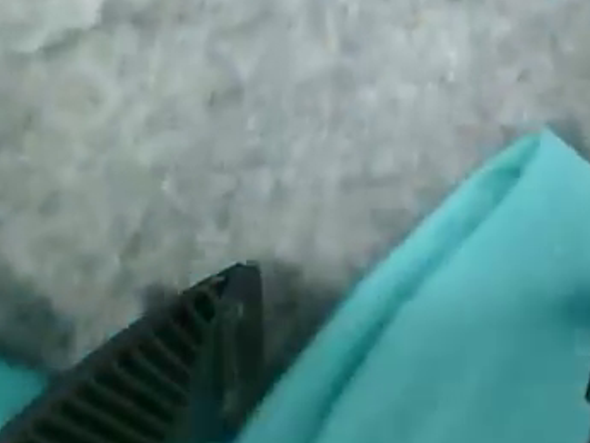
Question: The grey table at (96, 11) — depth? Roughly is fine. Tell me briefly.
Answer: Somewhere near 11cm.

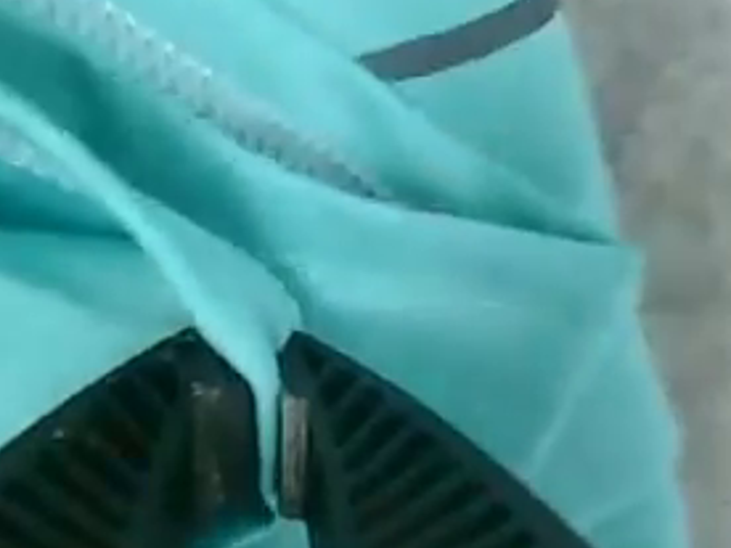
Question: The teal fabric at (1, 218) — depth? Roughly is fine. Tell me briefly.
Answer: Somewhere near 13cm.

